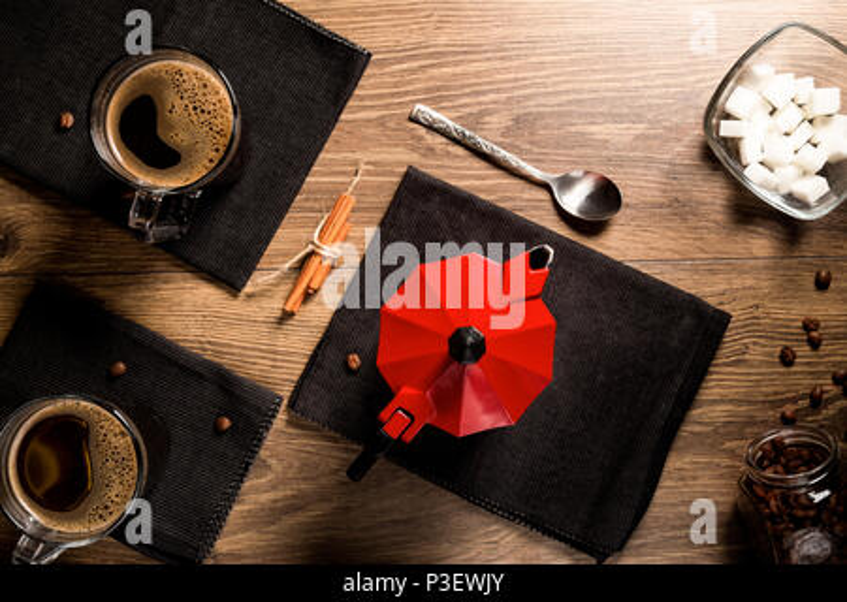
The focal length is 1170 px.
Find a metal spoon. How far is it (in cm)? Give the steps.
Pixel: (563, 187)
Opposite edges: (411, 113), (620, 209)
Apparent span = √((620 − 411)² + (209 − 113)²) = 230 px
Physical span ≈ 13.6 cm
Distance from the camera = focal length × physical span ÷ apparent span = 1170 × 13.6 ÷ 230 = 69.2 cm
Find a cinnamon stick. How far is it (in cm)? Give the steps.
Pixel: (315, 256)
Opposite edges: (287, 313), (349, 194)
Apparent span = √((349 − 287)² + (313 − 194)²) = 134 px
Physical span ≈ 7.9 cm
Distance from the camera = focal length × physical span ÷ apparent span = 1170 × 7.9 ÷ 134 = 69.0 cm
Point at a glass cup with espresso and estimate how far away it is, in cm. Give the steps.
Pixel: (166, 134)
Opposite edges: (164, 49), (166, 239)
Apparent span = √((166 − 164)² + (239 − 49)²) = 190 px
Physical span ≈ 10.6 cm
Distance from the camera = focal length × physical span ÷ apparent span = 1170 × 10.6 ÷ 190 = 65.3 cm
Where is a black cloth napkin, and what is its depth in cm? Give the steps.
Pixel: (573, 416)
Opposite edges: (343, 307), (674, 431)
Apparent span = √((674 − 343)² + (431 − 307)²) = 353 px
Physical span ≈ 21.1 cm
Distance from the camera = focal length × physical span ÷ apparent span = 1170 × 21.1 ÷ 353 = 69.9 cm
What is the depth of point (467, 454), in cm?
69.6
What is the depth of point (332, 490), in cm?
70.0
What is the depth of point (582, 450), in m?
0.698
